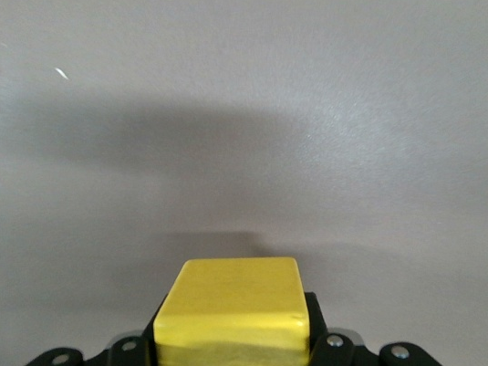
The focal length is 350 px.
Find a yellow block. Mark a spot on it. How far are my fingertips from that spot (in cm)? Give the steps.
Where the fingertips would meet: pixel (240, 309), depth ≈ 16.4 cm
Yellow block: pixel (232, 326), depth ≈ 11.3 cm
Ahead = object depth - fingertip depth = 11.3 - 16.4 = -5.1 cm
Right of the fingertips ≈ 0.1 cm
Down from the fingertips ≈ -1.3 cm
Distance = √(ahead² + right² + down²) = √((-5.1)² + 0.1² + (-1.3)²) = 5.3 cm
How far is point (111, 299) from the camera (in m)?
0.197
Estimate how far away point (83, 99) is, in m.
0.181
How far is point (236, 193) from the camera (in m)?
0.191
